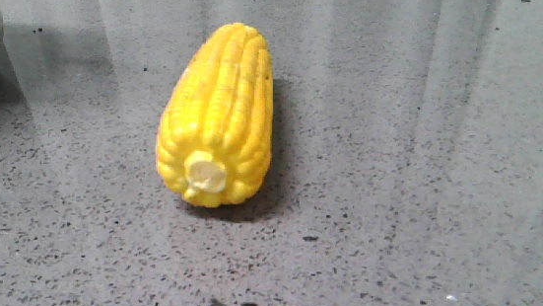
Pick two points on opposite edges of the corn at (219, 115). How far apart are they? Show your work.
Physical size: about 5.1 cm
Endpoints: (162, 114), (272, 116)
Size in pixels = sqrt((272 - 162)^2 + (116 - 114)^2) = 110 px
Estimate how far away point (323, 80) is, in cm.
33.7
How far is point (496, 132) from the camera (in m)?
0.272
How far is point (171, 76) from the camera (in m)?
0.351
